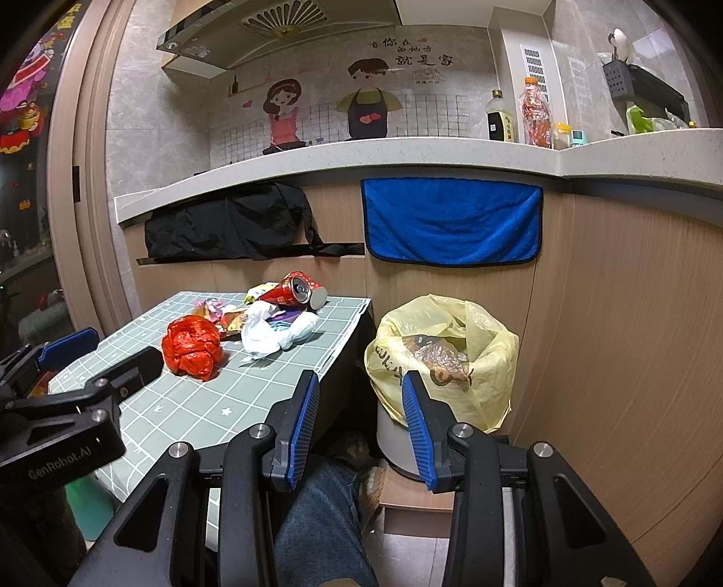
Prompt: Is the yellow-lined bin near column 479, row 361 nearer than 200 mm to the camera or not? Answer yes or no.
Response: no

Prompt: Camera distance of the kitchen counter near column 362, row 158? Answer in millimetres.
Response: 479 mm

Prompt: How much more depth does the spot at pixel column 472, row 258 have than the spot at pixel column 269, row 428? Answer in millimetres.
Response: 433 mm

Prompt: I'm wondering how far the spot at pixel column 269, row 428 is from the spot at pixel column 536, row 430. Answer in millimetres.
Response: 652 mm

